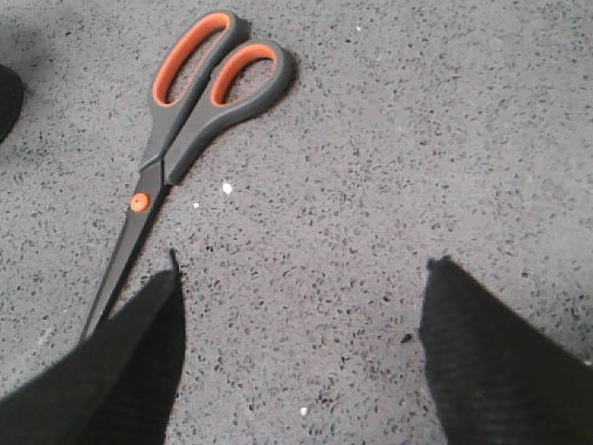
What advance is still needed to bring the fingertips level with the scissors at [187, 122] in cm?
19.1 cm
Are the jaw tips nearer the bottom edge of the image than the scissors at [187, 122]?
yes
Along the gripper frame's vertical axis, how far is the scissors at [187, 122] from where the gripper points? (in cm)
down by 2.1 cm
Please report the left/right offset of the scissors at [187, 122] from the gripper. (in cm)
left by 6.1 cm
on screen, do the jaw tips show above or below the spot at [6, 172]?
below
